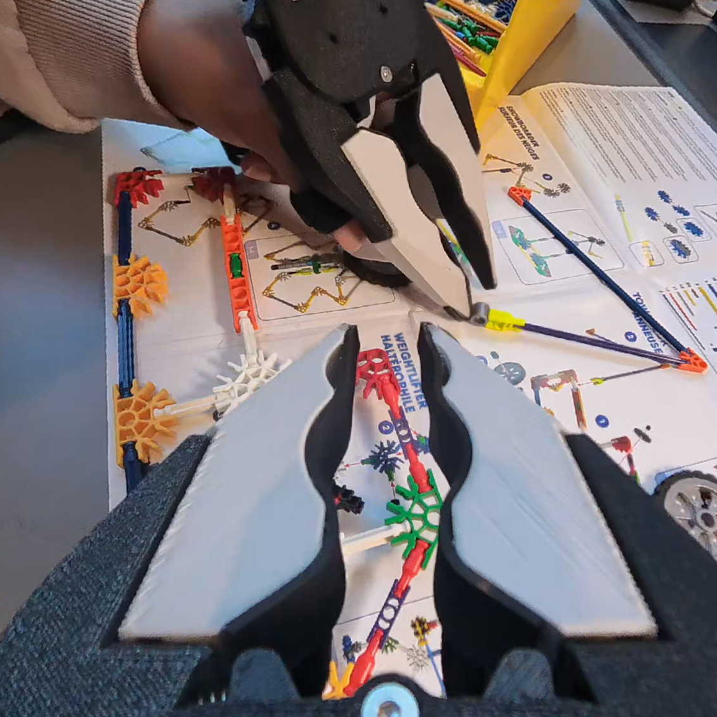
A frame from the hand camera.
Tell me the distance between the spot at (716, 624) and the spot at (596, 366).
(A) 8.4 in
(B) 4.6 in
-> A
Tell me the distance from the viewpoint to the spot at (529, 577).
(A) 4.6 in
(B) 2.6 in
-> B
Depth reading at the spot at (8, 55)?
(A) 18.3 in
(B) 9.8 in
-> B
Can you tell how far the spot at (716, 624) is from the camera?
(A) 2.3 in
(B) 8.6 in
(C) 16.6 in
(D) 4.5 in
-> A
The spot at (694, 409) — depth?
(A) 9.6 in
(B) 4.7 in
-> A
